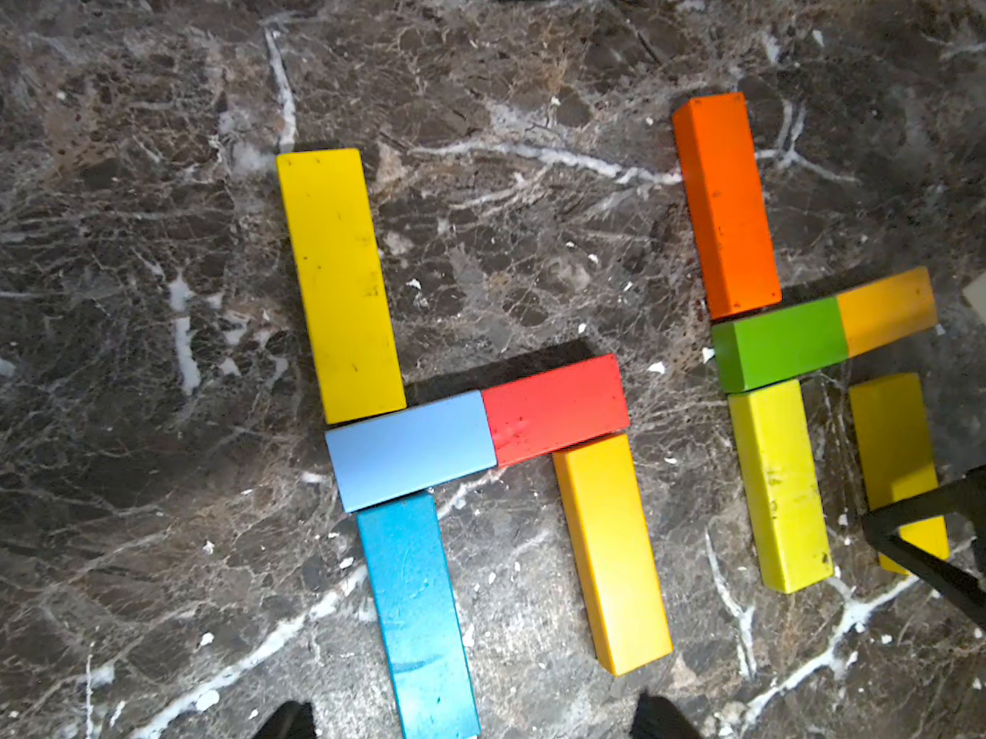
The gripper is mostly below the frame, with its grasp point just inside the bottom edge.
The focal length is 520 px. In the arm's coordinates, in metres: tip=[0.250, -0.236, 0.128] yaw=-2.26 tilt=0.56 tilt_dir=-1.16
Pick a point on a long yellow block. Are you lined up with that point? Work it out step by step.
Long yellow block: at (610, 544)
Spot straight below the gripper: (392, 581)
Gap right in the image ≈ 0.090 m
Gap up in the image ≈ 0.008 m
Image right, in the arm's axes = (cos(yaw), sin(yaw)) = (cos(-2.26), sin(-2.26)) = (-0.636, -0.772)
Image up, in the arm's axes = (-sin(yaw), cos(yaw)) = (0.772, -0.636)
Move = gap right × image right + gap up × image up = 0.090 × (-0.636, -0.772) + 0.008 × (0.772, -0.636) = (-0.051, -0.075) m
New position = tip + move = (0.250, -0.236) + (-0.051, -0.075) = (0.199, -0.311) m
Distance to move = √((-0.051)² + (-0.075)²) = 0.091 m
Lined up (within 0.02 m)? 0.091 ≥ 0.02, so no
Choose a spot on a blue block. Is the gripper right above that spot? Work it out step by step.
Blue block: at (404, 557)
Spot straight below the gripper: (392, 581)
Gap right in the image ≈ 0.004 m
Gap up in the image ≈ 0.007 m
Image right, in the arm's axes = (cos(yaw), sin(yaw)) = (cos(-2.26), sin(-2.26)) = (-0.636, -0.772)
Image up, in the arm's axes = (-sin(yaw), cos(yaw)) = (0.772, -0.636)
Move = gap right × image right + gap up × image up = 0.004 × (-0.636, -0.772) + 0.007 × (0.772, -0.636) = (0.003, -0.008) m
New position = tip + move = (0.250, -0.236) + (0.003, -0.008) = (0.253, -0.244) m
Distance to move = √(0.003² + (-0.008)²) = 0.009 m
Lined up (within 0.02 m)? 0.009 < 0.02, so yes
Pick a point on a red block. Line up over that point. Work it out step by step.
Red block: at (564, 407)
Spot straight below the gripper: (392, 581)
Gap right in the image ≈ 0.068 m
Gap up in the image ≈ 0.061 m
Image right, in the arm's axes = (cos(yaw), sin(yaw)) = (cos(-2.26), sin(-2.26)) = (-0.636, -0.772)
Image up, in the arm's axes = (-sin(yaw), cos(yaw)) = (0.772, -0.636)
Move = gap right × image right + gap up × image up = 0.068 × (-0.636, -0.772) + 0.061 × (0.772, -0.636) = (0.004, -0.091) m
New position = tip + move = (0.250, -0.236) + (0.004, -0.091) = (0.254, -0.327) m
Distance to move = √(0.004² + (-0.091)²) = 0.091 m
Lined up already (within 0.02 m)? 0.091 ≥ 0.02, so no
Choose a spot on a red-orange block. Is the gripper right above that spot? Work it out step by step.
Red-orange block: at (712, 124)
Spot straight below the gripper: (392, 581)
Gap right in the image ≈ 0.139 m
Gap up in the image ≈ 0.177 m
Image right, in the arm's axes = (cos(yaw), sin(yaw)) = (cos(-2.26), sin(-2.26)) = (-0.636, -0.772)
Image up, in the arm's axes = (-sin(yaw), cos(yaw)) = (0.772, -0.636)
Move = gap right × image right + gap up × image up = 0.139 × (-0.636, -0.772) + 0.177 × (0.772, -0.636) = (0.048, -0.220) m
New position = tip + move = (0.250, -0.236) + (0.048, -0.220) = (0.298, -0.456) m
Distance to move = √(0.048² + (-0.220)²) = 0.225 m
Lined up (within 0.02 m)? 0.225 ≥ 0.02, so no
